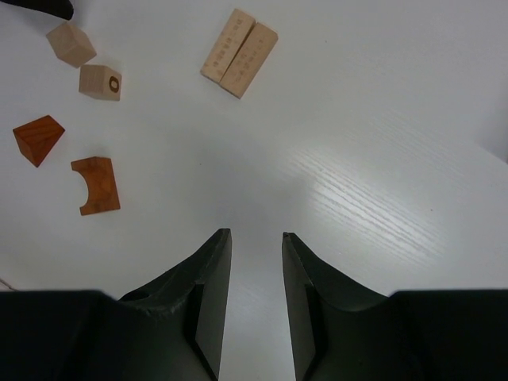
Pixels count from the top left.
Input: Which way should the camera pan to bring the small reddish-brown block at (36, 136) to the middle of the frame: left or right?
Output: left
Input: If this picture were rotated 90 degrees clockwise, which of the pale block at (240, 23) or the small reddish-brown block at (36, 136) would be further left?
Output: the small reddish-brown block
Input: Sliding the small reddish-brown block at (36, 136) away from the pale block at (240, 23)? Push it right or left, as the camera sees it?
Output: left
